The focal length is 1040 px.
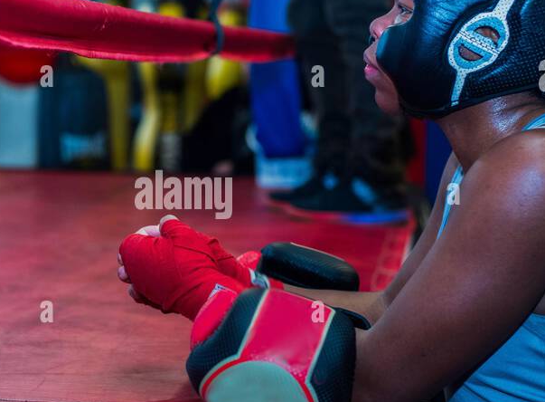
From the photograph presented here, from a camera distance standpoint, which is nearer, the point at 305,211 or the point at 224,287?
the point at 224,287

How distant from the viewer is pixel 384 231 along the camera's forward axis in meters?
2.57

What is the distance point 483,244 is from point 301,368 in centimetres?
21

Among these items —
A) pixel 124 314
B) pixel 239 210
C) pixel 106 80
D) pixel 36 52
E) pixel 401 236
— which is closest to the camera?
pixel 124 314

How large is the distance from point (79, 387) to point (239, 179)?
284 centimetres

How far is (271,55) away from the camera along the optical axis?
2.72 meters

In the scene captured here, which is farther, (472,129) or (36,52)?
(36,52)

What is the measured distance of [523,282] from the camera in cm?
98

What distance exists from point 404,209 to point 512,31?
5.96 ft

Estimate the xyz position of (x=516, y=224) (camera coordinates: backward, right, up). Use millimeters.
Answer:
(-970, 221, -22)

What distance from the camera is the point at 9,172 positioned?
13.1ft

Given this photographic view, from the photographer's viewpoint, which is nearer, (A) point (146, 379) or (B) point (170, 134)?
(A) point (146, 379)

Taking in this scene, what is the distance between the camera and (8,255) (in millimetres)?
2124

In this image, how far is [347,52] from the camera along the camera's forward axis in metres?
2.71

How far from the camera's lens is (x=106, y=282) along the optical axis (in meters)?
1.89

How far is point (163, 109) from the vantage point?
7172 millimetres

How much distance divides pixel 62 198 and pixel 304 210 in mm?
802

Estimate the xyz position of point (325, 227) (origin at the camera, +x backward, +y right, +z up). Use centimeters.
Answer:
(-259, 13, -7)

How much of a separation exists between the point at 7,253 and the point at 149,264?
3.31 ft

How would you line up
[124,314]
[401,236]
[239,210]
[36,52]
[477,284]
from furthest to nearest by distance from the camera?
[36,52] → [239,210] → [401,236] → [124,314] → [477,284]

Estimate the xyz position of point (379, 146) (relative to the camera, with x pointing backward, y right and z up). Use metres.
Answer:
(-2.77, 0.28, 0.14)

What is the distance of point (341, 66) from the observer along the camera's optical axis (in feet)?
9.31

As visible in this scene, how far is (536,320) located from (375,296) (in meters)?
0.34
